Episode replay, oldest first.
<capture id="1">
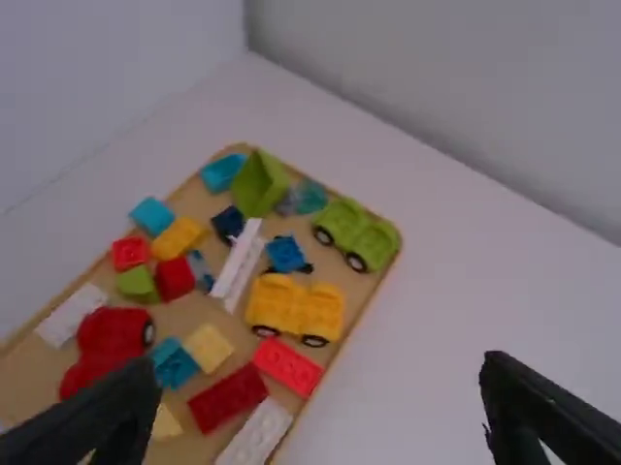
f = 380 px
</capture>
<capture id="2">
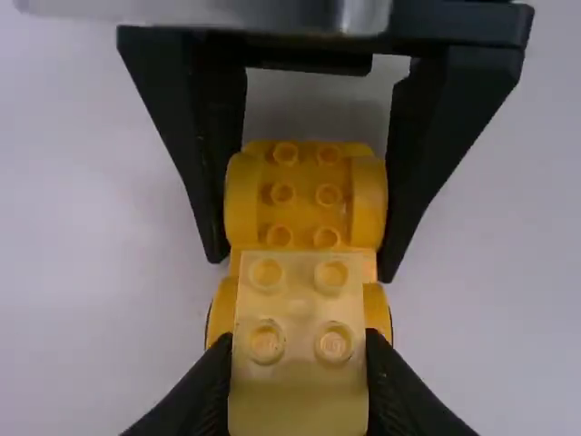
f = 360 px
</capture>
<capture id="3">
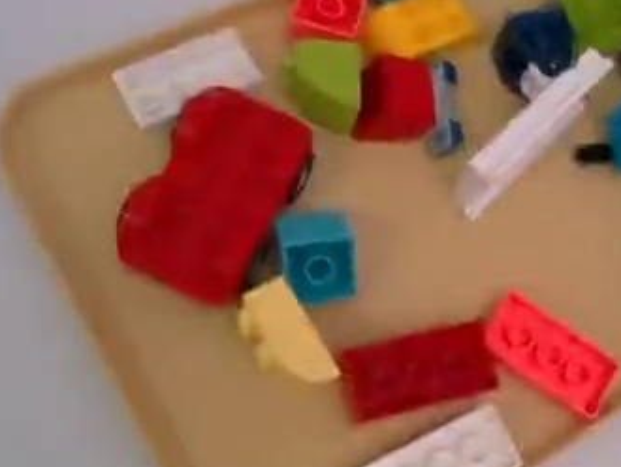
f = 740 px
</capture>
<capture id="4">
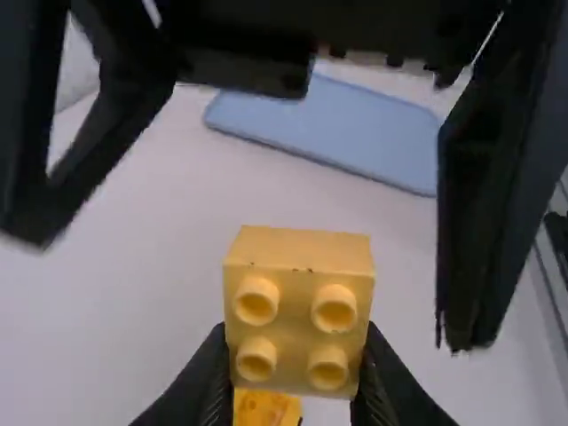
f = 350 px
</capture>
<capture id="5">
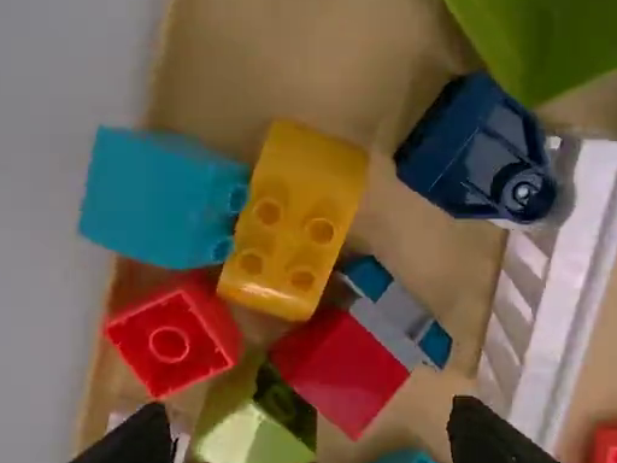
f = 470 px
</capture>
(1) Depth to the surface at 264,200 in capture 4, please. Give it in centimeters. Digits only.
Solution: 43.9
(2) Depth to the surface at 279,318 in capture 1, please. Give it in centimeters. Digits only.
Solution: 37.0
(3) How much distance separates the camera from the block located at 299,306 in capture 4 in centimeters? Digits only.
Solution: 7.7
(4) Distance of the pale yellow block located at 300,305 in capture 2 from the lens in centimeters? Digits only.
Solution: 8.6
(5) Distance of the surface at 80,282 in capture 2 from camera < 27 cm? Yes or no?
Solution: Yes
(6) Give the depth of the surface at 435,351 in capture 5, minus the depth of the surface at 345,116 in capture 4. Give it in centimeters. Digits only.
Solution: -43.3
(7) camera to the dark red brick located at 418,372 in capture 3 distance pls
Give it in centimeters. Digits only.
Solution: 31.1
